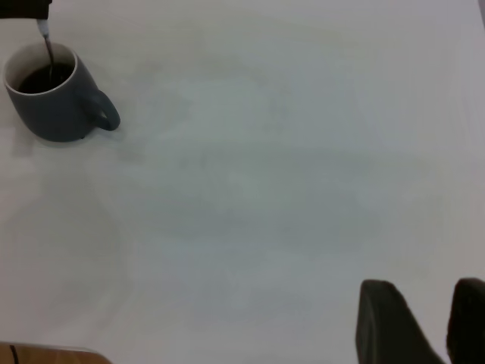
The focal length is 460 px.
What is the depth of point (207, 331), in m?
0.462
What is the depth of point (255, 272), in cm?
49.2
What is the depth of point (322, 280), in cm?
48.8
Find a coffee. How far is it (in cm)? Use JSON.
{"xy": [39, 81], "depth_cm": 55.6}
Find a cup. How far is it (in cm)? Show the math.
Location: (61, 114)
Opposite edges: (23, 121), (89, 73)
Size in pixels = sqrt((89 - 23)^2 + (121 - 73)^2) = 82 px
Real size: about 9.6 cm
Depth = focal length * real size / size in pixels = 460 * 9.6 / 82 = 53.9 cm
